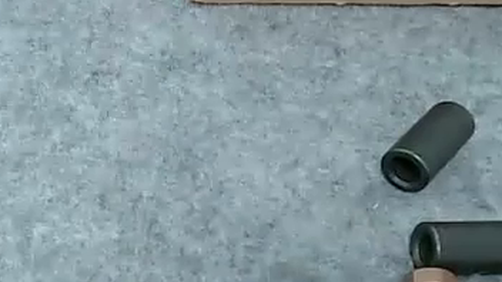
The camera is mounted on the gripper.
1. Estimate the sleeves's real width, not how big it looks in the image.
1.8 centimetres
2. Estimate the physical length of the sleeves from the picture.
3.8 centimetres
